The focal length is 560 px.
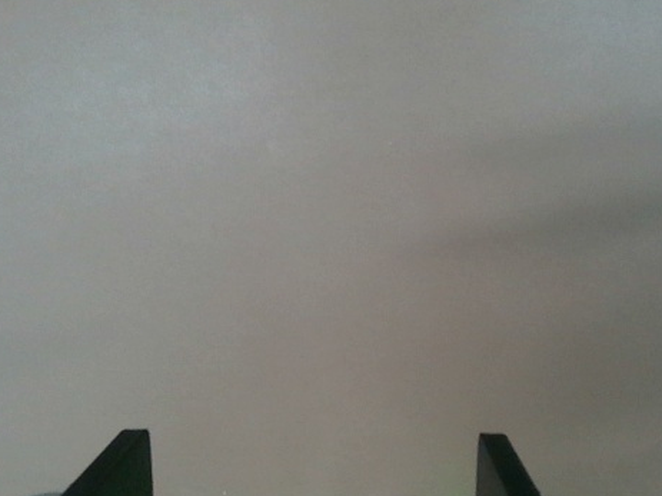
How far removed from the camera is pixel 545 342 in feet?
2.046

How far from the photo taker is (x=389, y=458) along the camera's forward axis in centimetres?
66.4

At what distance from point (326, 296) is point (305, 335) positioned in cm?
5.3

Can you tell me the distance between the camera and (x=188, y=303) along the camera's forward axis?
0.637 metres

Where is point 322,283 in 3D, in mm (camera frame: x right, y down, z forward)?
(-9, 40, 622)

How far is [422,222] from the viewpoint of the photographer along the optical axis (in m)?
0.606

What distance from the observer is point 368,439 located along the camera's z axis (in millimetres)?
660

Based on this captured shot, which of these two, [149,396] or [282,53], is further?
[149,396]

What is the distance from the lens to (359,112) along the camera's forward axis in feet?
1.930

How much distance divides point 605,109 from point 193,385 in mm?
553

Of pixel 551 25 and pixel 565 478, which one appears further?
pixel 565 478

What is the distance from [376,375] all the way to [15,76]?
51.0 centimetres

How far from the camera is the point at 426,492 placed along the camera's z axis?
671mm

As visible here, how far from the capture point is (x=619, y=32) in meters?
0.557

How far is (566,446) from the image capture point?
2.126 ft

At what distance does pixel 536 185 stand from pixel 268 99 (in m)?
0.301

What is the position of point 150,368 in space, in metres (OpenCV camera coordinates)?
(-0.212, 0.142, 0.656)

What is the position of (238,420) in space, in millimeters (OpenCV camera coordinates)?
(-111, 208, 665)

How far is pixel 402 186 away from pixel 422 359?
200 mm

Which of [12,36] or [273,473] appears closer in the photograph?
[12,36]

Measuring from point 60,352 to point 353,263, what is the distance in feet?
1.189
